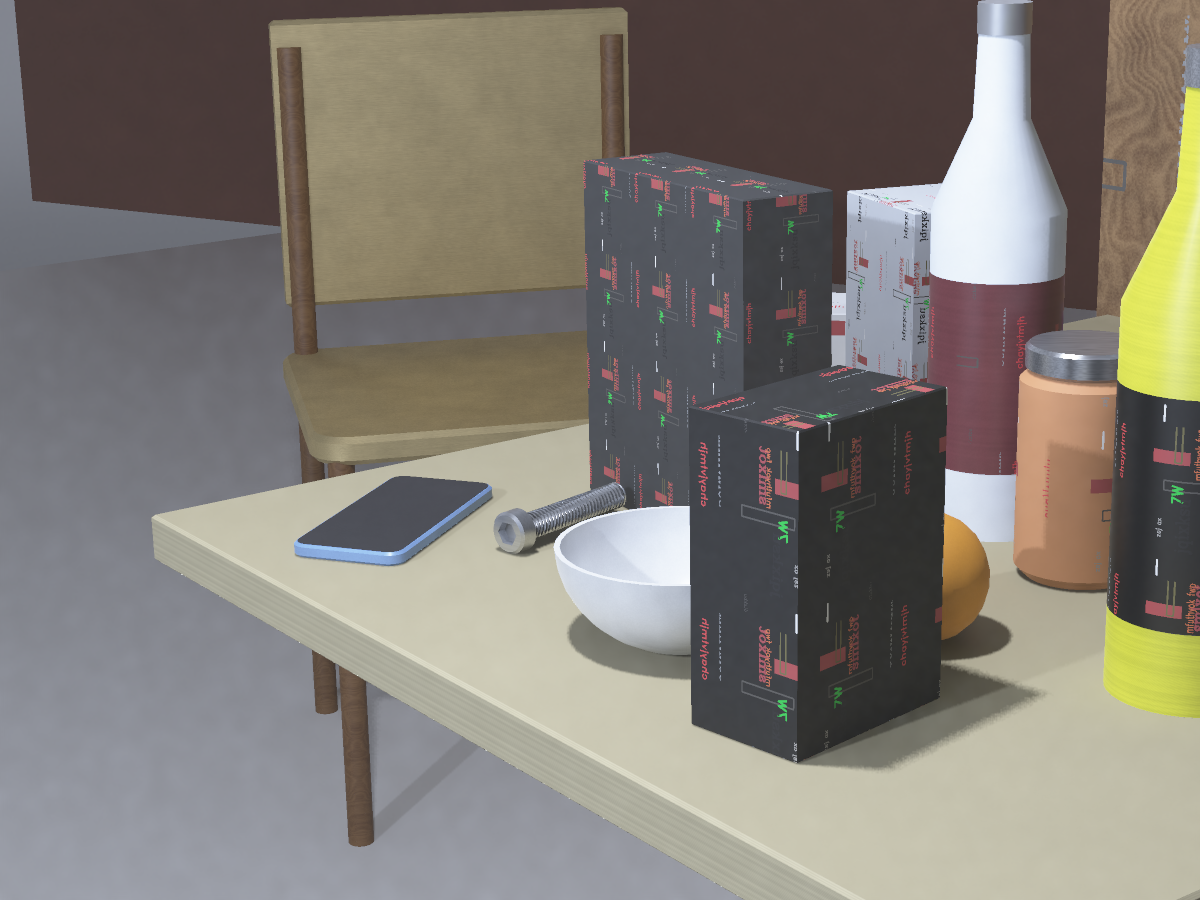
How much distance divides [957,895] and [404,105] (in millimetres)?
1853

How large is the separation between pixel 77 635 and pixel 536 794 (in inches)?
33.18

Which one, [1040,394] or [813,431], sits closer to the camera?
[813,431]

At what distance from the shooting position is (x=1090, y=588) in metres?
1.175

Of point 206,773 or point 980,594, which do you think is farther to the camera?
point 206,773

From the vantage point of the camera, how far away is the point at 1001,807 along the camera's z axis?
3.024 ft

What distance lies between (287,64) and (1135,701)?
170.8 centimetres

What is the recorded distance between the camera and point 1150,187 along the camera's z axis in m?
1.760

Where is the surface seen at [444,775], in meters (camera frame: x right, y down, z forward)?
(-0.181, 0.378, 2.554)

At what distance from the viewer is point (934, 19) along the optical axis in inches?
193.04

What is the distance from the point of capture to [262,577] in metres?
1.228

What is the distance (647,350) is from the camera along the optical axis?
1280 mm

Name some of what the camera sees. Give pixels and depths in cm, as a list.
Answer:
- box (693, 304): 122.6 cm

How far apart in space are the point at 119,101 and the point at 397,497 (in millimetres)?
5228

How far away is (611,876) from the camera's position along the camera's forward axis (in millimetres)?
2302

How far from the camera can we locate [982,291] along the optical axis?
122.0 cm

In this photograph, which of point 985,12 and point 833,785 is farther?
point 985,12

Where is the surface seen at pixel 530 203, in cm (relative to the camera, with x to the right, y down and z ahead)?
(-8.3, -29.6, 263.5)
